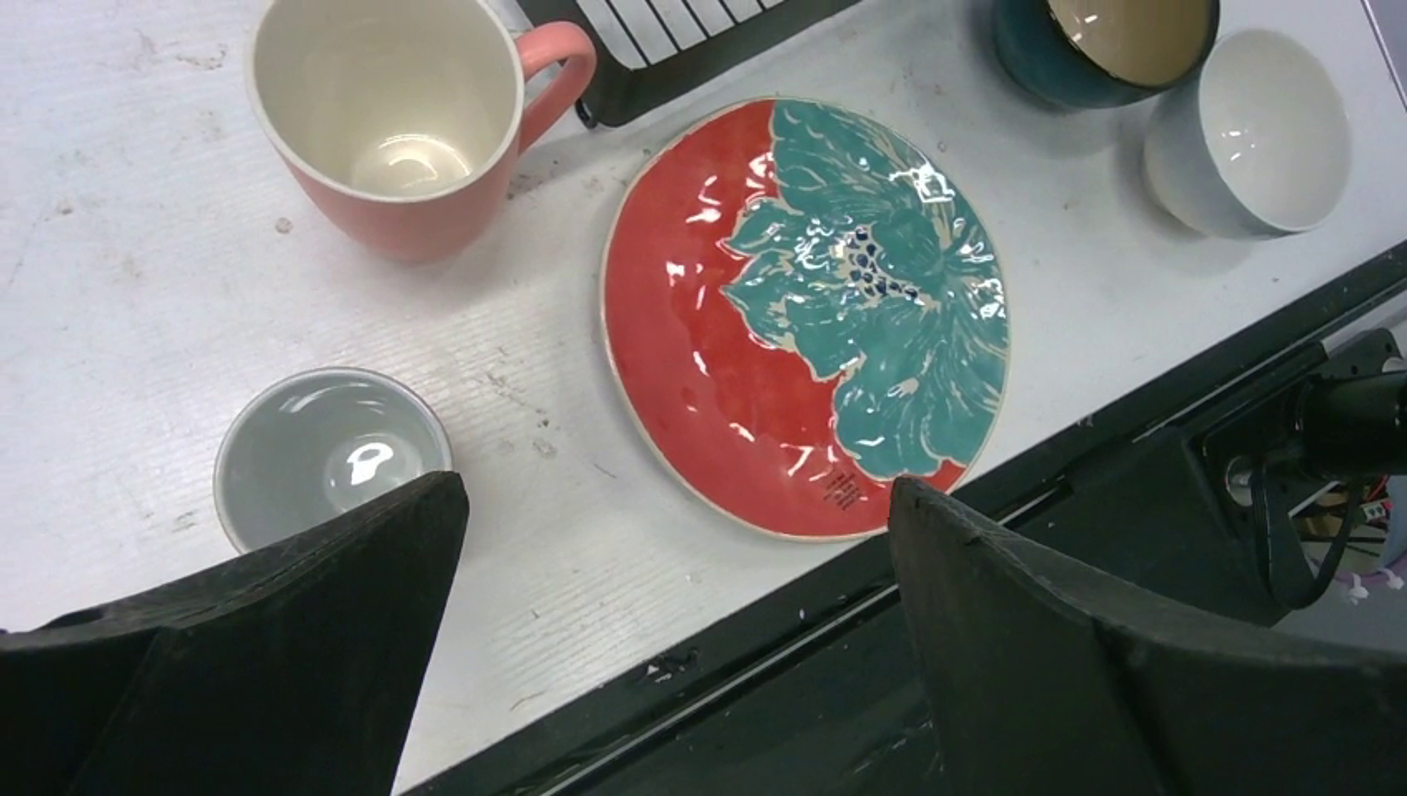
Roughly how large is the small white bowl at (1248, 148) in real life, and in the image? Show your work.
Real size ≈ 11.5 cm
Edge pixels: (1182, 220), (1327, 74)
Size in the image = √((1327 - 1182)² + (220 - 74)²) = 206 px
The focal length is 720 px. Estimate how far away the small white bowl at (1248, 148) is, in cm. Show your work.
Distance = focal length × real size / size in the image = 720 × 11.5 / 206 = 40.2 cm
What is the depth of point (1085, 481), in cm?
41.5
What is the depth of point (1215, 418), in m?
0.44
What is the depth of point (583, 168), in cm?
34.5
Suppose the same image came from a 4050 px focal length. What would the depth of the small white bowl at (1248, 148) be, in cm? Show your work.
Distance = focal length × real size / size in the image = 4050 × 11.5 / 206 = 226.1 cm
